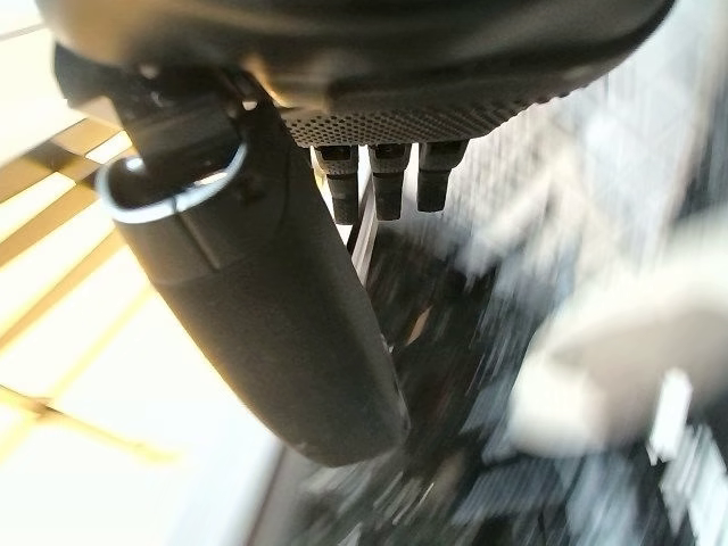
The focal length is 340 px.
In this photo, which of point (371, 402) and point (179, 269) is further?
point (371, 402)

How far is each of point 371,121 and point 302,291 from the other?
0.140 ft

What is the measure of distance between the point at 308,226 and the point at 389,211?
0.398 feet

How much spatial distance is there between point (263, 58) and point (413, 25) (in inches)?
0.77

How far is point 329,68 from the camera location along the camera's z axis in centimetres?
4.8

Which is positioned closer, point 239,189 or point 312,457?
point 239,189

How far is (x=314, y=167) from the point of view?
0.141 m

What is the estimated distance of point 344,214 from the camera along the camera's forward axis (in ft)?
0.541

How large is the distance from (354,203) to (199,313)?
115 millimetres

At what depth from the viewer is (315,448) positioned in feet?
0.278

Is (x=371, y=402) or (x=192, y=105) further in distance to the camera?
(x=371, y=402)

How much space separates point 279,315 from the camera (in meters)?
0.060

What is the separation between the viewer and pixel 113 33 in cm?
4.1

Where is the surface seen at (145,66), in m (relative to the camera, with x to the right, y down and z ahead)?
(-0.028, -0.028, 0.045)

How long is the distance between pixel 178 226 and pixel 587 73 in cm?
6.5

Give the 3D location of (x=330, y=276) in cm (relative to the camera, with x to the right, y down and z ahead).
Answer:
(-0.6, -0.1, 6.4)

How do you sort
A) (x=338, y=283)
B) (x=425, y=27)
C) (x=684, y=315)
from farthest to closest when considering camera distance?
(x=684, y=315)
(x=338, y=283)
(x=425, y=27)

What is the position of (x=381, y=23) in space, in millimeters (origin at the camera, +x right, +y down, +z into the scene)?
(2, -31, 42)

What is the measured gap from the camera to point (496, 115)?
0.069 metres

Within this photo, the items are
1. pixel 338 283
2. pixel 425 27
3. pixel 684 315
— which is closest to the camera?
pixel 425 27

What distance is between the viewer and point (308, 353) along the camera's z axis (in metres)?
0.066

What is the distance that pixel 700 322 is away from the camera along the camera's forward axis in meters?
0.213

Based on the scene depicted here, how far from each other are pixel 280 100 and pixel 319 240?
2.2 cm
